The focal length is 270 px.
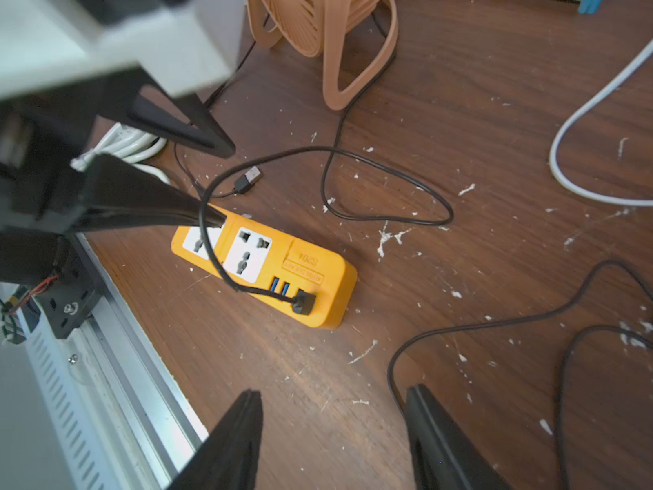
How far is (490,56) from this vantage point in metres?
0.218

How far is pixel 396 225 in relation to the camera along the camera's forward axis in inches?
8.12

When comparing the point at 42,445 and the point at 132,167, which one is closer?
the point at 132,167

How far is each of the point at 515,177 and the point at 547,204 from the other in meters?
0.025

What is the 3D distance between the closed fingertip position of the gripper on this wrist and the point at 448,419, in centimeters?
4.0

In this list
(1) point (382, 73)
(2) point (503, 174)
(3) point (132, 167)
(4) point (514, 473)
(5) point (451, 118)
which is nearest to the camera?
(3) point (132, 167)

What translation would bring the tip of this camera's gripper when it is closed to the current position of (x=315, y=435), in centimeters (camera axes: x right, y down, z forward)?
(-0.6, 7.1, 9.3)

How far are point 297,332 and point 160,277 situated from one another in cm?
16.4

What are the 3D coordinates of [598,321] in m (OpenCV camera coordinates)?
(0.150, 0.039, 0.155)

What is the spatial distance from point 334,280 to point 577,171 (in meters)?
0.166

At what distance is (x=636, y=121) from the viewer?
0.572 ft

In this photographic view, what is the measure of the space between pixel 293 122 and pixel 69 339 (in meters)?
0.329

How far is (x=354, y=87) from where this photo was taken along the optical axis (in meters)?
0.243

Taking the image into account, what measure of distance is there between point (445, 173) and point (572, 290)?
0.101 meters

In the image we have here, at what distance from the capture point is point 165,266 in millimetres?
276

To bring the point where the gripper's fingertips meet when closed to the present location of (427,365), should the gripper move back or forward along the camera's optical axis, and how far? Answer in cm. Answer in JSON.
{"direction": "forward", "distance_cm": 8.1}

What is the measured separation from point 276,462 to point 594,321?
0.214 metres

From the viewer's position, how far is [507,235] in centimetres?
18.1

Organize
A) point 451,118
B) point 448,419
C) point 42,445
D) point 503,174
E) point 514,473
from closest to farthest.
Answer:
1. point 448,419
2. point 514,473
3. point 503,174
4. point 451,118
5. point 42,445

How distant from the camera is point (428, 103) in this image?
22.5 centimetres

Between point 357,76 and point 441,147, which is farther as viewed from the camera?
point 357,76

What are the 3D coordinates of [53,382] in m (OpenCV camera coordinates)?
(-0.295, 0.138, 0.287)

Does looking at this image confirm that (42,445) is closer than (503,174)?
No

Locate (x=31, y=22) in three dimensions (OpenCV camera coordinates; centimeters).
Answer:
(-7.4, -5.2, 6.6)

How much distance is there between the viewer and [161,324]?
260 millimetres

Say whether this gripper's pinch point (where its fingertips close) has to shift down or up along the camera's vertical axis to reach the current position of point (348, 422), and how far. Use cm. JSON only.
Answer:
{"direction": "down", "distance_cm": 5.9}

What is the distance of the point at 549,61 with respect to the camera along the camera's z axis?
20.2 cm
